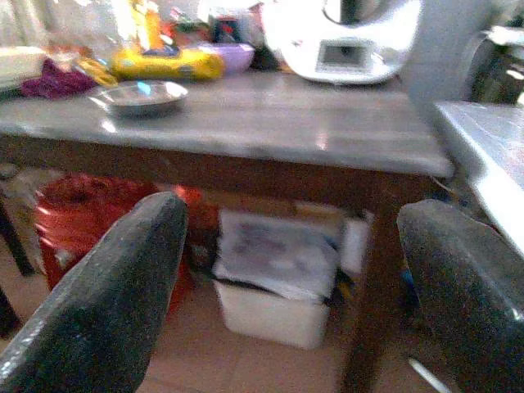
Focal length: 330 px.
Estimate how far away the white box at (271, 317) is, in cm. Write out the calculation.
Real span ≈ 30.3 cm
Opposite edges: (222, 306), (325, 329)
Apparent span = √((325 − 222)² + (329 − 306)²) = 106 px
Depth = focal length × real span ÷ apparent span = 330 × 30.3 ÷ 106 = 94.3 cm
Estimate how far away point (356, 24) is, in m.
0.746
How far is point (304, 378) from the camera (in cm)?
89.6
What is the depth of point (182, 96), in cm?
56.2
